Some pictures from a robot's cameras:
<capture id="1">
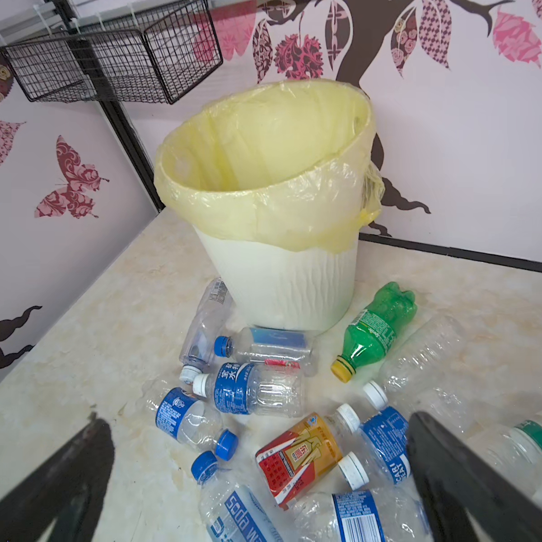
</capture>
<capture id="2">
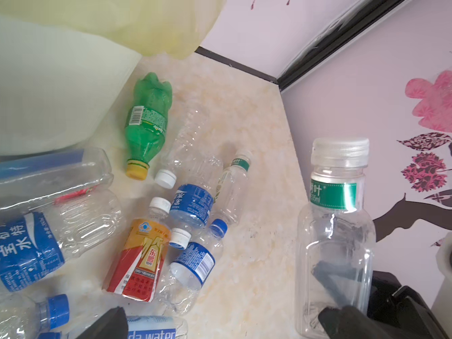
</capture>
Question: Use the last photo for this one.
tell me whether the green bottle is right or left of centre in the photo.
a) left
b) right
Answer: a

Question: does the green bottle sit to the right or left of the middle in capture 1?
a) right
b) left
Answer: a

